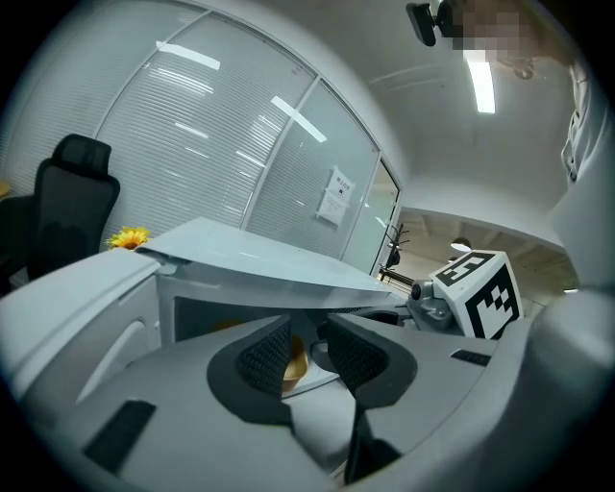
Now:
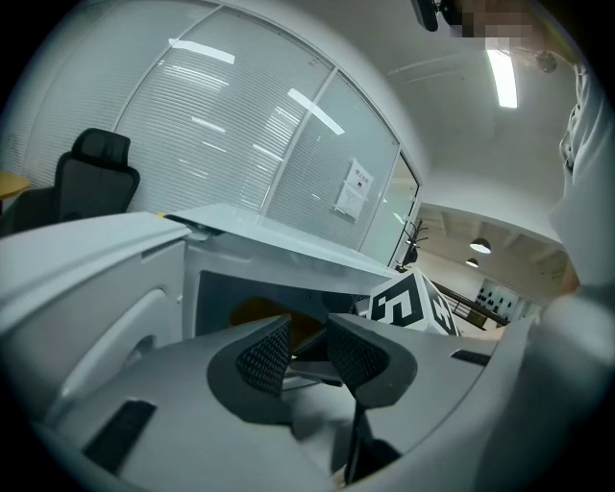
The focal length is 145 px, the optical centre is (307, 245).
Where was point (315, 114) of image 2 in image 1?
[298, 122]
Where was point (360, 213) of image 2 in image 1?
[342, 220]
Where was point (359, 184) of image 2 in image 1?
[341, 191]
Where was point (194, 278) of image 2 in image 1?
[169, 303]
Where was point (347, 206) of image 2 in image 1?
[329, 213]
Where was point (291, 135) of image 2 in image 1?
[274, 141]
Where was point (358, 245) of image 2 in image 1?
[341, 251]
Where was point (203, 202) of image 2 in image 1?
[183, 212]
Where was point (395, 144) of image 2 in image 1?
[375, 151]
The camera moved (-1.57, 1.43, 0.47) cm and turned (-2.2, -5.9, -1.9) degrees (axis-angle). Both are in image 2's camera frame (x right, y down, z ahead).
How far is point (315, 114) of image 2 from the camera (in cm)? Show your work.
Match in image 1: (298, 122)
Lens distortion: too large to triangulate
Depth by eye ≈ 81.6 cm
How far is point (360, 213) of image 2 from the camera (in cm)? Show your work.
Match in image 1: (342, 220)
Lens distortion: small
Without the rotation = (342, 220) rotated by (2.2, 5.9, 1.9) degrees = (360, 215)
Disparity in y = 215 - 213 = 2 px, too small to triangulate
Depth by eye ≈ 132.0 cm
